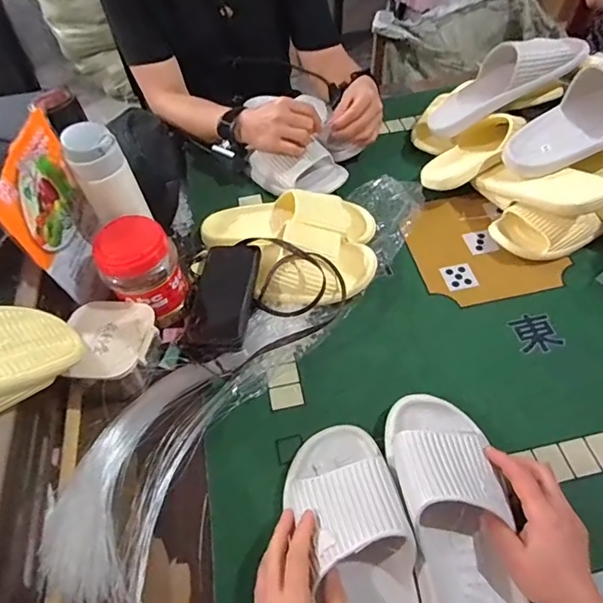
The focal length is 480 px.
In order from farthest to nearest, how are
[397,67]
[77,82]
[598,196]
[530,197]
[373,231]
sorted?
[77,82]
[397,67]
[373,231]
[530,197]
[598,196]

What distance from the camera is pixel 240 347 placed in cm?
60.1

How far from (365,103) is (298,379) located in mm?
468

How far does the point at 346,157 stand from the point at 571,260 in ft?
1.307

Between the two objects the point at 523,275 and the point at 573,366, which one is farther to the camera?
the point at 523,275

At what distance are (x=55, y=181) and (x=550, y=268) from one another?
678 millimetres

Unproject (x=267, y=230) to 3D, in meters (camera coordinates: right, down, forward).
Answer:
(-0.051, -0.110, 0.740)

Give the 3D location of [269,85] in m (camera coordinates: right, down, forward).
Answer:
(-0.068, -0.459, 1.012)

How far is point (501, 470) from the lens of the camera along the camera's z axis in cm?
46.3

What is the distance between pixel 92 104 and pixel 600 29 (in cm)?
211.2

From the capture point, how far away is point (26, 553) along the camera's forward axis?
18.31 inches

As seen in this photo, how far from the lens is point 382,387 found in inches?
23.15

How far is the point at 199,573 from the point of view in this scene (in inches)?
18.68

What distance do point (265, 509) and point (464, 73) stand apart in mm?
1040

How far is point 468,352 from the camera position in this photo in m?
0.606

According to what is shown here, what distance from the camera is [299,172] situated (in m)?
0.788

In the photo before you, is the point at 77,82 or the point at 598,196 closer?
the point at 598,196

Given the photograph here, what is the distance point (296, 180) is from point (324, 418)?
1.336 feet

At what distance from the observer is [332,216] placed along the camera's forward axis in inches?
28.72

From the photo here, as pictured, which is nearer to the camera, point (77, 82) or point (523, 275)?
point (523, 275)

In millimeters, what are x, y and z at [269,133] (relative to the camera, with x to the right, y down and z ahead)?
(-51, -269, 764)

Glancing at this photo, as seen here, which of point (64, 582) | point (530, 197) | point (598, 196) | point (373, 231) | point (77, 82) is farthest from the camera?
point (77, 82)

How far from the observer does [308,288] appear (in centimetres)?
63.1
